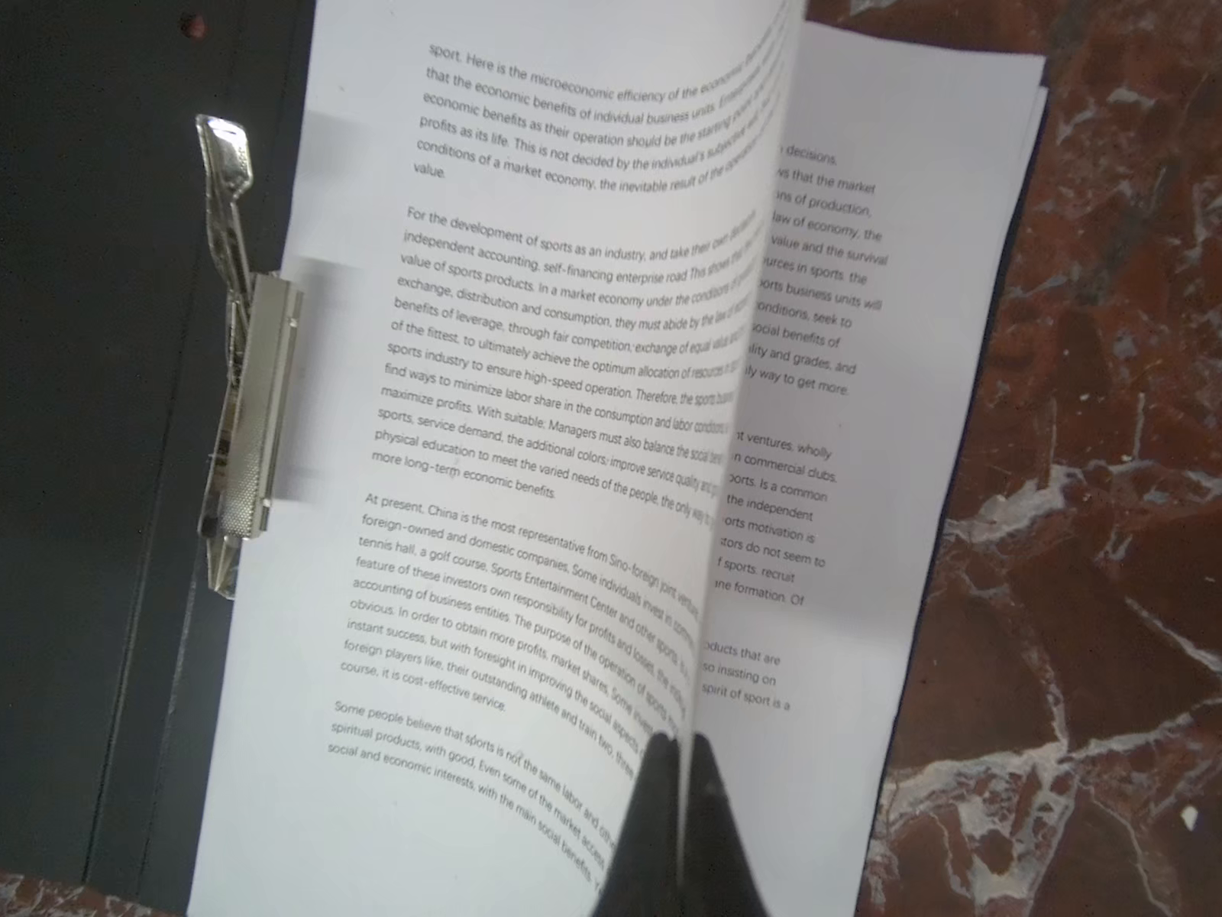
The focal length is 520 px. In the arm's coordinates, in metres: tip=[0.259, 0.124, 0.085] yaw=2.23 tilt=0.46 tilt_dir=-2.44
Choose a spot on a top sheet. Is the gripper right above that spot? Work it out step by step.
Top sheet: pixel (577, 319)
Where the gripper would land: (670, 627)
Offset right in the picture ≈ -0.028 m
Offset up in the picture ≈ 0.093 m
Picture right, in the arm's axes = (cos(yaw), sin(yaw)) = (cos(2.23), sin(2.23)) = (-0.612, 0.790)
Picture up, in the arm's axes = (-sin(yaw), cos(yaw)) = (-0.790, -0.612)
Move = offset right * picture right + offset up * picture up = -0.028 * (-0.612, 0.790) + 0.093 * (-0.790, -0.612) = (-0.056, -0.079) m
New position = tip + move = (0.259, 0.124) + (-0.056, -0.079) = (0.203, 0.045) m
Distance to move = sqrt((-0.056)^2 + (-0.079)^2) = 0.097 m
Lined up (within 0.02 m)? 0.097 >= 0.02, so no
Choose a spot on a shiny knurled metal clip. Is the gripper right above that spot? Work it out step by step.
Shiny knurled metal clip: pixel (264, 399)
Where the gripper would land: (670, 627)
Offset right in the picture ≈ -0.112 m
Offset up in the picture ≈ 0.068 m
Picture right, in the arm's axes = (cos(yaw), sin(yaw)) = (cos(2.23), sin(2.23)) = (-0.612, 0.790)
Picture up, in the arm's axes = (-sin(yaw), cos(yaw)) = (-0.790, -0.612)
Move = offset right * picture right + offset up * picture up = -0.112 * (-0.612, 0.790) + 0.068 * (-0.790, -0.612) = (0.015, -0.130) m
New position = tip + move = (0.259, 0.124) + (0.015, -0.130) = (0.274, -0.006) m
Distance to move = sqrt(0.015^2 + (-0.130)^2) = 0.131 m
Lined up (within 0.02 m)? 0.131 >= 0.02, so no
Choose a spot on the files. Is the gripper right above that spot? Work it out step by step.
Files: pixel (871, 490)
Where the gripper would land: (670, 627)
Offset right in the picture ≈ 0.064 m
Offset up in the picture ≈ 0.042 m
Picture right, in the arm's axes = (cos(yaw), sin(yaw)) = (cos(2.23), sin(2.23)) = (-0.612, 0.790)
Picture up, in the arm's axes = (-sin(yaw), cos(yaw)) = (-0.790, -0.612)
Move = offset right * picture right + offset up * picture up = 0.064 * (-0.612, 0.790) + 0.042 * (-0.790, -0.612) = (-0.072, 0.025) m
New position = tip + move = (0.259, 0.124) + (-0.072, 0.025) = (0.187, 0.149) m
Distance to move = sqrt((-0.072)^2 + 0.025^2) = 0.076 m
Lined up (within 0.02 m)? 0.076 >= 0.02, so no
